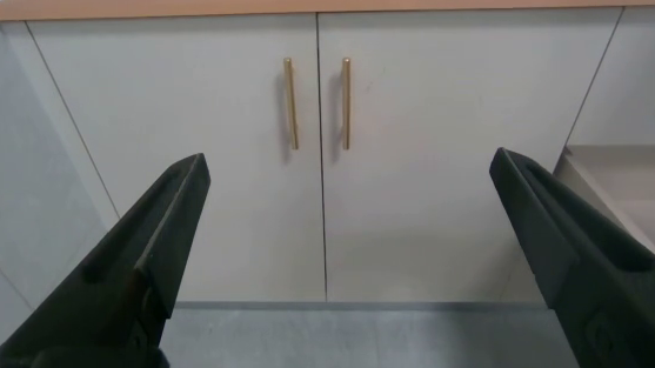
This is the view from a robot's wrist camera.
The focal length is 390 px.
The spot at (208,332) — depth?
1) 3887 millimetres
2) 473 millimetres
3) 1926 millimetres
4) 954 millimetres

4) 954 millimetres

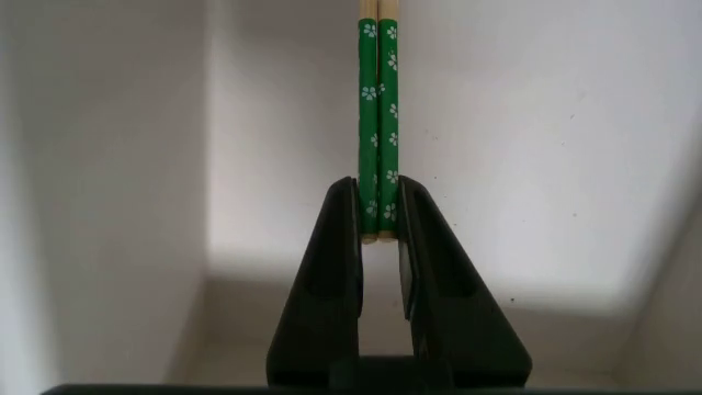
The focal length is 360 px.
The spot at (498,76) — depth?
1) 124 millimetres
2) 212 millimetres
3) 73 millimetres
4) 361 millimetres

2) 212 millimetres

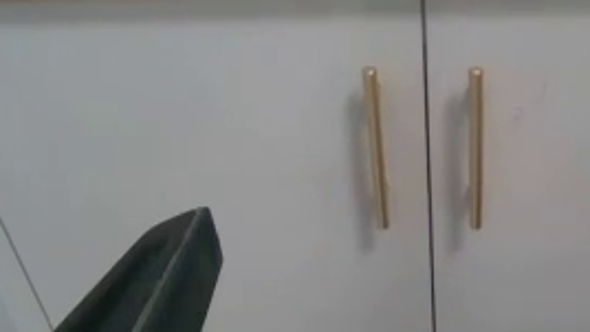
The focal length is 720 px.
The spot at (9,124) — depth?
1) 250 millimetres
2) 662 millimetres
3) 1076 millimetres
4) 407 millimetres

2) 662 millimetres

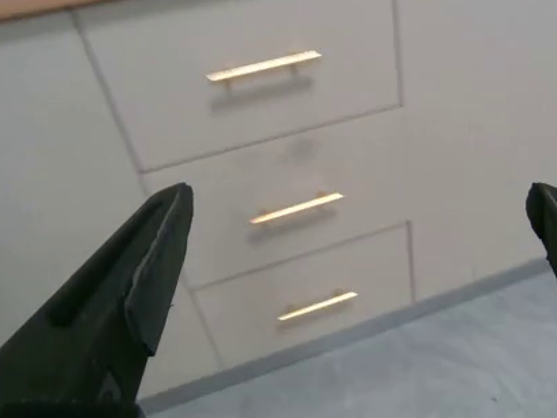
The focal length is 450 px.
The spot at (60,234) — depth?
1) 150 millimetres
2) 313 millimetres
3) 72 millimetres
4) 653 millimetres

4) 653 millimetres

